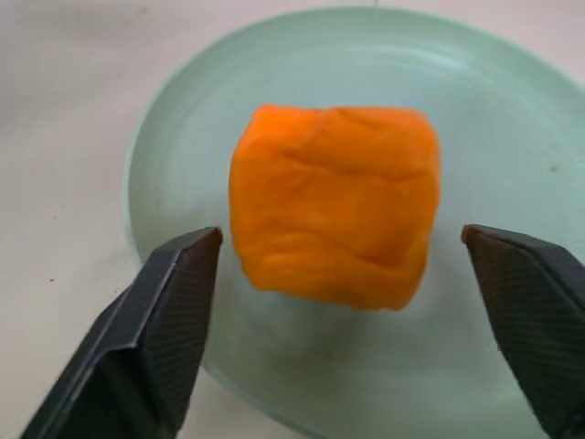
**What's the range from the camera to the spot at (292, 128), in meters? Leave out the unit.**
0.097

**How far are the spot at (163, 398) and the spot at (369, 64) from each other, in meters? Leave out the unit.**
0.183

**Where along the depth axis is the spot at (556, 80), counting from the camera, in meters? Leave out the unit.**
0.172

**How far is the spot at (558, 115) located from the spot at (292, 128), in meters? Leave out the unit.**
0.148

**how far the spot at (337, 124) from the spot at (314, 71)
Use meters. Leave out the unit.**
0.105

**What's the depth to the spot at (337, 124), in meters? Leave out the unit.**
0.096

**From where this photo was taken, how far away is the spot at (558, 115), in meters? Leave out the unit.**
0.168

